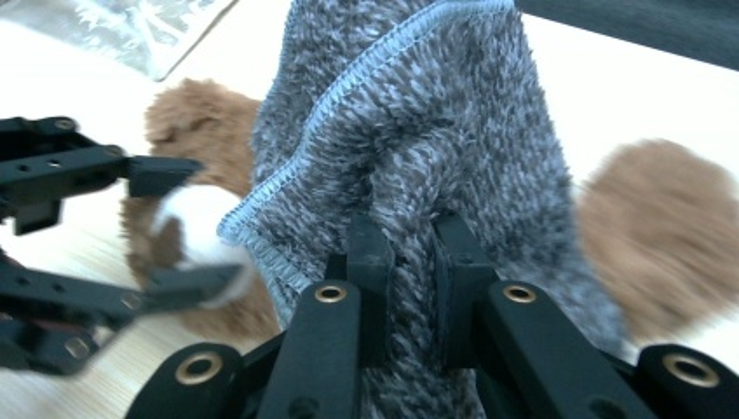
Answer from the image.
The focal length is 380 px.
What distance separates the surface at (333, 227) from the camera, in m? The surface at (333, 227) is at a depth of 0.100 metres.
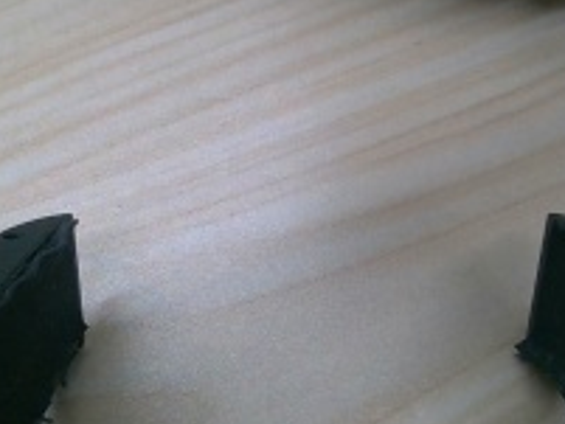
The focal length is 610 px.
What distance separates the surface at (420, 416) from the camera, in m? The surface at (420, 416) is at a depth of 0.098 metres.
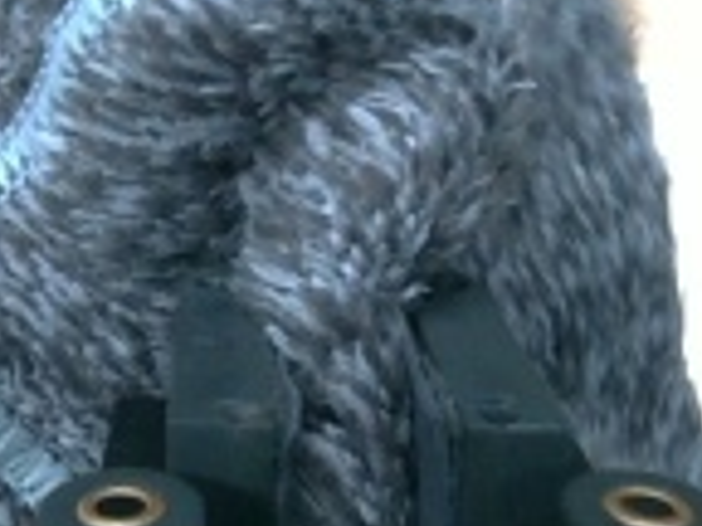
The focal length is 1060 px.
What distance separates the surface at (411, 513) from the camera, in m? The surface at (411, 513) is at a depth of 0.087 metres.
